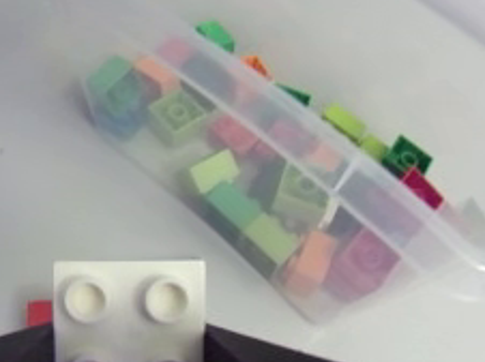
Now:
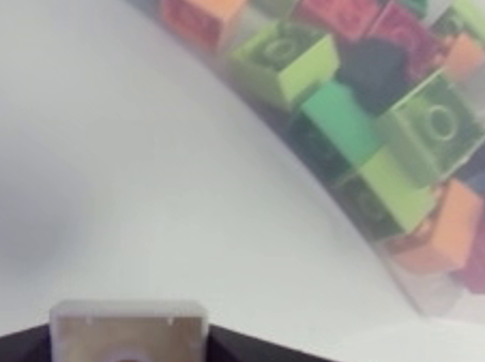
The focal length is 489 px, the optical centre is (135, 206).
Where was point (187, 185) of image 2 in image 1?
[147, 255]
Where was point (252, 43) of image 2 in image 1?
[174, 166]
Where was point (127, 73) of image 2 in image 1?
[109, 192]
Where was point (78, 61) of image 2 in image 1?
[79, 185]
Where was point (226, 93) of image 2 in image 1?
[171, 198]
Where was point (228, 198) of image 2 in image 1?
[173, 261]
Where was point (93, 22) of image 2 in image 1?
[87, 161]
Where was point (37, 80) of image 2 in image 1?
[54, 198]
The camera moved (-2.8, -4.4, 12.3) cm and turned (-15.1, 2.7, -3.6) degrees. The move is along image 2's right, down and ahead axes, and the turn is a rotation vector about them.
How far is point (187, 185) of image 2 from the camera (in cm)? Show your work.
Same point in image 1: (147, 255)
Lens distortion: small
Without the rotation = (147, 255) rotated by (15.1, -2.7, 3.6) degrees = (125, 125)
Parallax in x = 125 - 187 = -62 px
Pixels from centre = 125 - 135 = -10 px
Depth = (focal length × move right - pixels from centre × move ahead) / parallax = (489 × (-2.8) - (-10) × 12.3) / (-62) = (-1369.2 - (-123)) / (-62) = -1246.2 / (-62) = 20.1 cm
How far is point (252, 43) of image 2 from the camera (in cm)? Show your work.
Same point in image 1: (174, 166)
Lens distortion: too large to triangulate
Estimated depth ≈ 16.6 cm
